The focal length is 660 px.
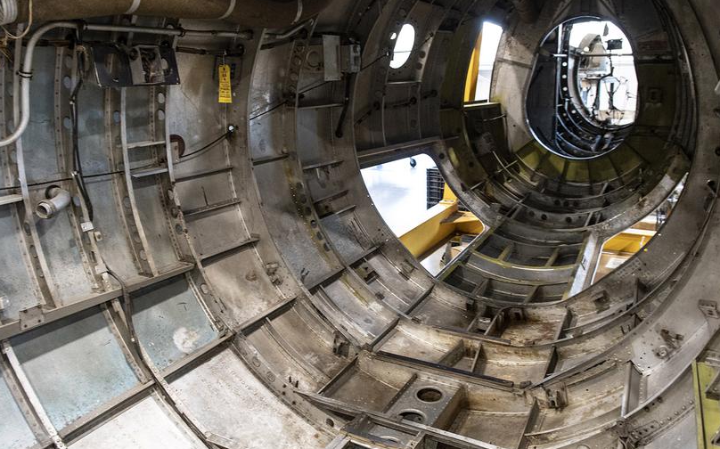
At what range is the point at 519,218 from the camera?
348 inches

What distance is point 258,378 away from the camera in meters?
4.93

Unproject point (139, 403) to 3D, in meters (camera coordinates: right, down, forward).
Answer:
(-1.41, 1.14, 4.27)

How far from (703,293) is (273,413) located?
3034 millimetres

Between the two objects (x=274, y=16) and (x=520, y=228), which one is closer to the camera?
(x=274, y=16)

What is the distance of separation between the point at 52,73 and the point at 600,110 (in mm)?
11962

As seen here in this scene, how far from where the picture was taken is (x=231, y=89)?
203 inches

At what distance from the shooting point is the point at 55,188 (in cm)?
394

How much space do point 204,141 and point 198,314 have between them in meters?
1.36

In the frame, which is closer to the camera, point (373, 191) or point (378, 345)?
point (378, 345)

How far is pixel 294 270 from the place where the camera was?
563 centimetres

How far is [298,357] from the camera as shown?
17.3 ft

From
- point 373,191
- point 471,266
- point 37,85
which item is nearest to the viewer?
point 37,85

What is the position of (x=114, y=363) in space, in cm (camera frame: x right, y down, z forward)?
(-155, 88, 423)

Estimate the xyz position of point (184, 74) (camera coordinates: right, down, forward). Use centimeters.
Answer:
(-128, -110, 485)

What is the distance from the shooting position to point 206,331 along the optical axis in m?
4.89

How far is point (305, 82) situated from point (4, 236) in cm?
302

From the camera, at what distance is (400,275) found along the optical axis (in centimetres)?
664

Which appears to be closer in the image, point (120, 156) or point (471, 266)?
point (120, 156)

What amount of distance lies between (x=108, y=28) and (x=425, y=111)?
530cm

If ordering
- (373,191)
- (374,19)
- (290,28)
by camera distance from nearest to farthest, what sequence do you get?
1. (290,28)
2. (374,19)
3. (373,191)

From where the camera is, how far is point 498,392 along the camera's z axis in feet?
16.7

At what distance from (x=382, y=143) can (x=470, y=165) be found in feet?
6.94
